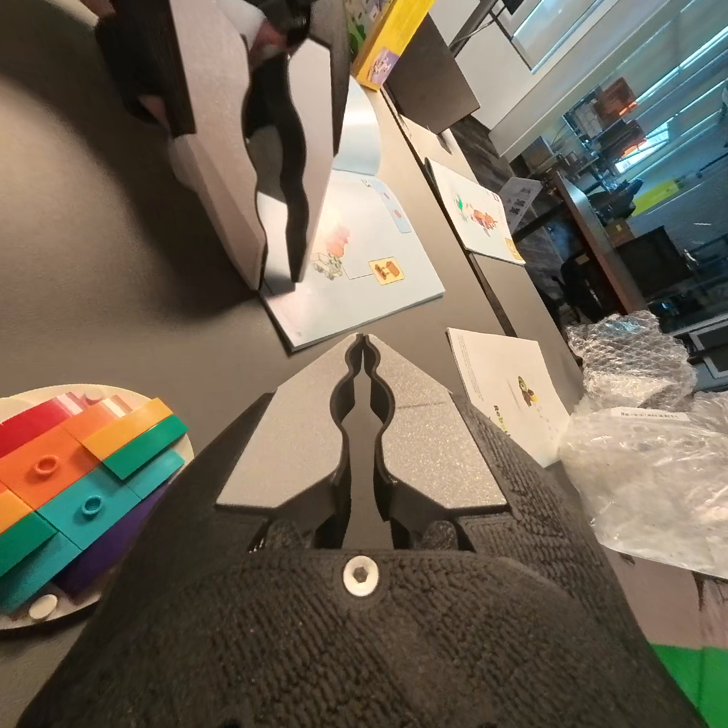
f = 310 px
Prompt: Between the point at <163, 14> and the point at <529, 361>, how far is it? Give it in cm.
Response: 35.5 cm

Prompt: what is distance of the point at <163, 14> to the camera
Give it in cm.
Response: 9.3 cm

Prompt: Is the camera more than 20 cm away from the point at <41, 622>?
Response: no

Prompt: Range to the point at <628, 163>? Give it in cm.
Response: 453.4 cm

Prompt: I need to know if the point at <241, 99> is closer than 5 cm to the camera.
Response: no

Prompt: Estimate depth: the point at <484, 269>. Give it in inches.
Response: 14.1 in

